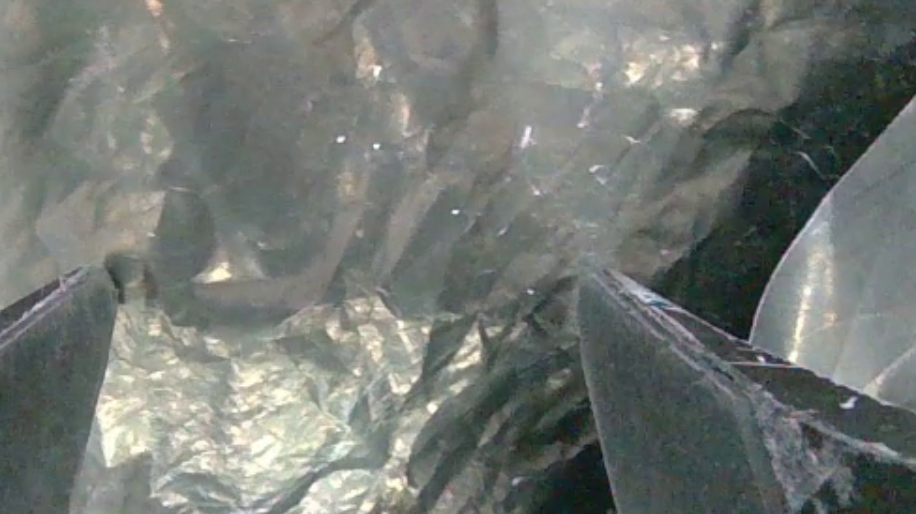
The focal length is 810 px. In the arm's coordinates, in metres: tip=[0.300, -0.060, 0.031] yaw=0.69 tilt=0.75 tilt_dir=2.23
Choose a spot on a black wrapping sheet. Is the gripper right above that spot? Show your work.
Black wrapping sheet: pixel (351, 21)
Where the gripper would land: (337, 261)
Offset right in the image ~ 0.003 m
Offset up in the image ~ 0.047 m
Image right, in the arm's axes = (cos(yaw), sin(yaw)) = (cos(0.69), sin(0.69)) = (0.771, 0.637)
Image up, in the arm's axes = (-sin(yaw), cos(yaw)) = (-0.637, 0.771)
Move = offset right * image right + offset up * image up = 0.003 * (0.771, 0.637) + 0.047 * (-0.637, 0.771) = (-0.028, 0.038) m
Goal = tip + move = (0.300, -0.060) + (-0.028, 0.038) = (0.272, -0.022) m
Distance to move = sqrt((-0.028)**2 + 0.038**2) = 0.047 m
Lined up (within 0.02 m)? 0.047 >= 0.02, so no
